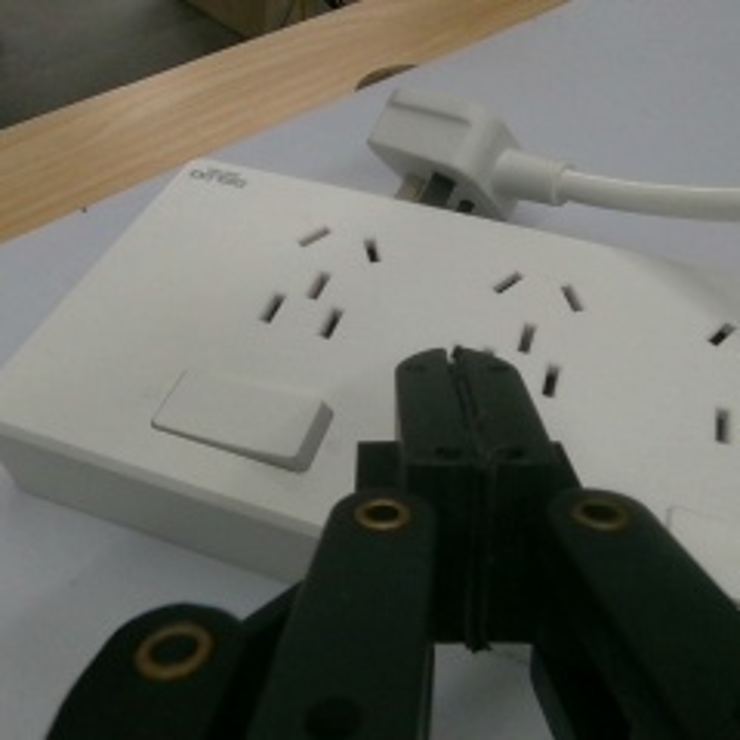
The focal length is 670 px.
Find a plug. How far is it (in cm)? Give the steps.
Pixel: (439, 137)
Edges: (370, 133), (555, 179)
Apparent span = sqrt((555 - 370)^2 + (179 - 133)^2) = 191 px
Real span: about 4.9 cm
Depth = focal length * real span / apparent span = 670 * 4.9 / 191 = 17.2 cm
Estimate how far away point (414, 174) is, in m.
0.177
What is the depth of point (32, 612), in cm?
12.2
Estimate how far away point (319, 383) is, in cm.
12.3
